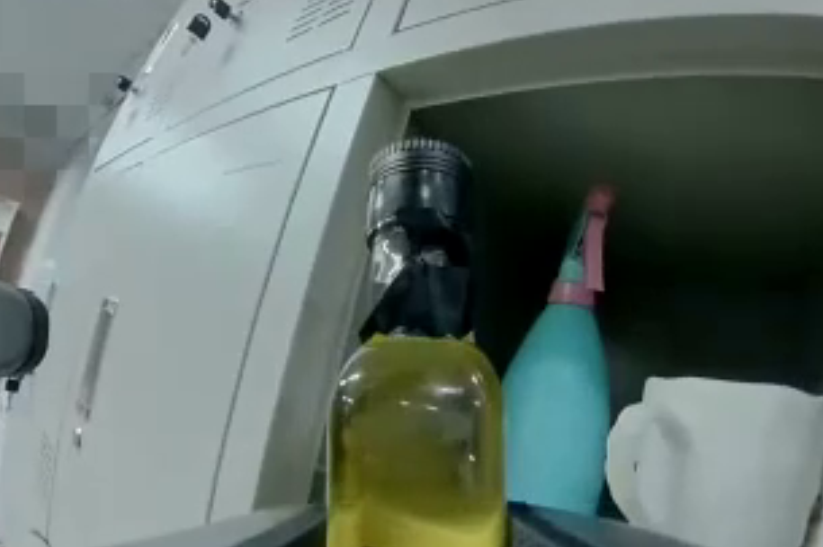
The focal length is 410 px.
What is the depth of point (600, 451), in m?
0.22
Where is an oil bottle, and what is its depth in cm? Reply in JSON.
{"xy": [419, 537], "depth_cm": 8.8}
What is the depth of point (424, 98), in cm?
20.3
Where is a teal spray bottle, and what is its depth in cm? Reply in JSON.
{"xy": [557, 400], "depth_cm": 22.9}
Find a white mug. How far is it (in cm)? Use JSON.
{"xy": [729, 456], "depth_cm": 14.5}
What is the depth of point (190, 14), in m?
0.52
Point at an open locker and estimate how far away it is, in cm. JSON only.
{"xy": [700, 101], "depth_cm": 15.3}
